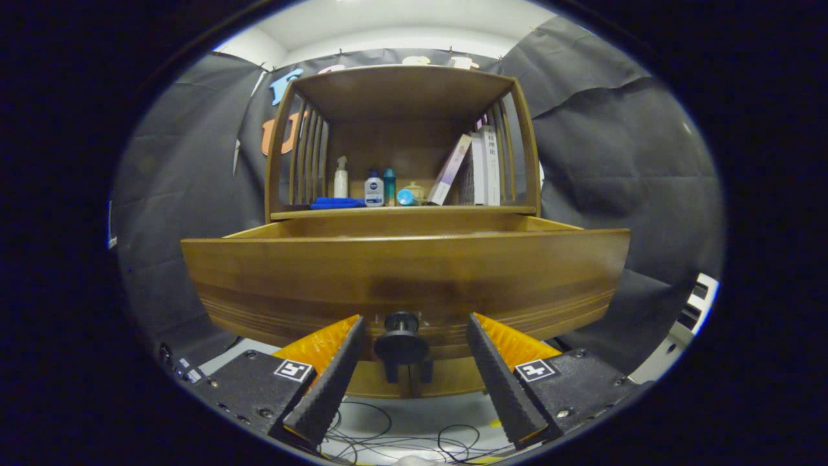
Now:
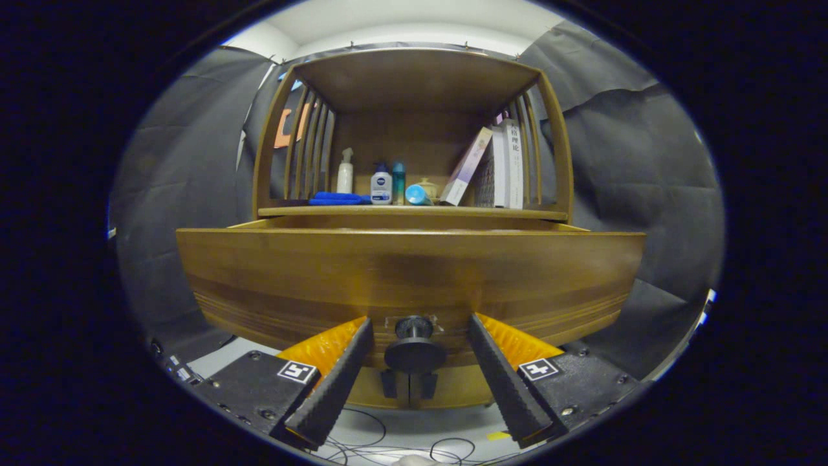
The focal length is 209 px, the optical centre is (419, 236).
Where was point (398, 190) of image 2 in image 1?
[389, 193]
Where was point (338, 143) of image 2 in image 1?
[333, 151]
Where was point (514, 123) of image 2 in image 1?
[491, 129]
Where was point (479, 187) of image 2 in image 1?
[461, 188]
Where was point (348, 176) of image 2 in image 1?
[343, 182]
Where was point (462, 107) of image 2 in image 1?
[444, 115]
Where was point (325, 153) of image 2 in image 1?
[321, 161]
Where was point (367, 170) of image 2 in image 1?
[360, 176]
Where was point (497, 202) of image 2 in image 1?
[477, 200]
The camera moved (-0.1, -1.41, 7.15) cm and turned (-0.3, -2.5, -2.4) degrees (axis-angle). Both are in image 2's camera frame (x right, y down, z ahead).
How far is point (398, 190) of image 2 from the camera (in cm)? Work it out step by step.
In image 1: (389, 193)
Lens distortion: small
Corrected for the turn = (389, 193) rotated by (0.3, 2.5, 2.4) degrees = (400, 191)
Parallax in x = 400 − 398 = 2 px, too small to triangulate
Depth ≈ 57.7 cm
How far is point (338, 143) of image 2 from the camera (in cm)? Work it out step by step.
In image 1: (333, 151)
Lens distortion: too large to triangulate
Depth ≈ 56.9 cm
